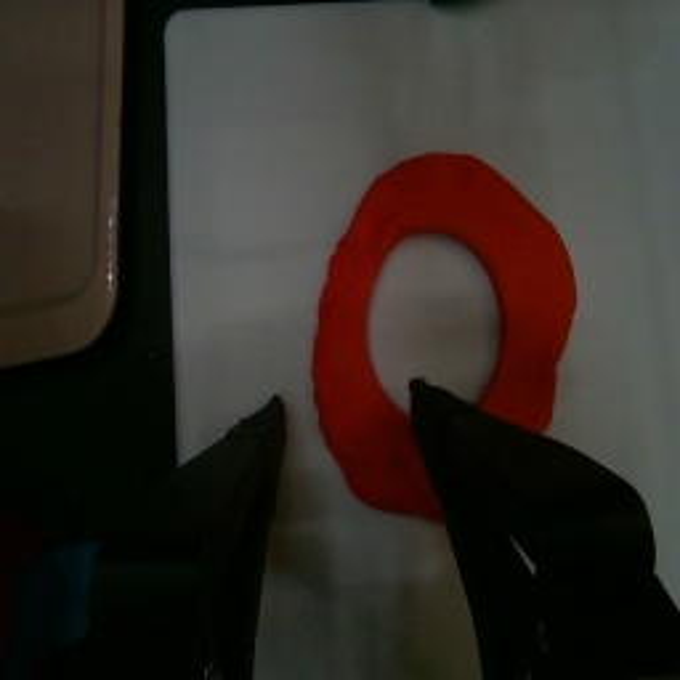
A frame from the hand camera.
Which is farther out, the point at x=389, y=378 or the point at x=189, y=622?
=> The point at x=389, y=378
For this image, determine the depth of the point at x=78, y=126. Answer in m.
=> 0.163 m
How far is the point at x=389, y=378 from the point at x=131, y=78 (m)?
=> 0.134 m
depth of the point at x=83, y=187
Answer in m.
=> 0.161 m
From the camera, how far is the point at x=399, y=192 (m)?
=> 0.159 m
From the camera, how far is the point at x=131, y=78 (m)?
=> 0.162 m
